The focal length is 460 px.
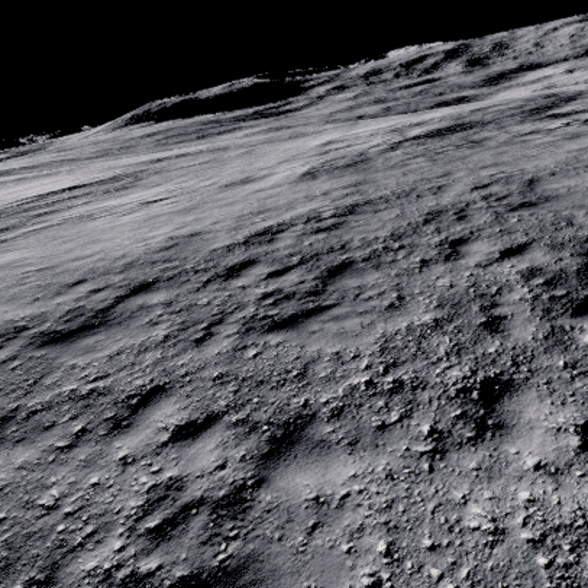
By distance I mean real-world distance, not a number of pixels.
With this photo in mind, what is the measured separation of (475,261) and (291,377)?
3.88 metres

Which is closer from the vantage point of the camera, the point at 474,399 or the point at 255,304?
the point at 474,399

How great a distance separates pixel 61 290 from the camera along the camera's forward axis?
1047 cm

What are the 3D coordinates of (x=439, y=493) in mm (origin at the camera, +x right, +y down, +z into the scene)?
(1231, 1679, 3913)

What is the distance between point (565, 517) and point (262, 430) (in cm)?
285

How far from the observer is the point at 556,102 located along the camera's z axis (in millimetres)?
24237

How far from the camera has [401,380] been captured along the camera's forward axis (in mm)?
5311

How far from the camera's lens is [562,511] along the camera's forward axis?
11.7 ft

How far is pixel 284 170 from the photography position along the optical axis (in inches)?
787

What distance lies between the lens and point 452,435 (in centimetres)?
444

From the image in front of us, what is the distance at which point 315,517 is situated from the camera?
3950mm

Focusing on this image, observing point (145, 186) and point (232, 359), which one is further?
point (145, 186)

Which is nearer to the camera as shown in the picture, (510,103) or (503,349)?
(503,349)

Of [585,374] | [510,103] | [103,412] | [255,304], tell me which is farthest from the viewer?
[510,103]

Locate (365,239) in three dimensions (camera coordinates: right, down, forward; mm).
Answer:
(1475, -1117, 9471)

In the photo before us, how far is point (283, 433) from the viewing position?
194 inches

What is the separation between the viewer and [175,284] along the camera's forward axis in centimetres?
936

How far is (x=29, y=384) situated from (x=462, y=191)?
32.3 ft

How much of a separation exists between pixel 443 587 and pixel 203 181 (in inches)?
791

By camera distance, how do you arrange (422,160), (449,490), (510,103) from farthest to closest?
(510,103)
(422,160)
(449,490)

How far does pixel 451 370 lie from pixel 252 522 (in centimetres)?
273

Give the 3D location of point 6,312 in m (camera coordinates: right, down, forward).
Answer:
(-6.10, 0.38, 9.92)

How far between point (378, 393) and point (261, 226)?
24.4 feet
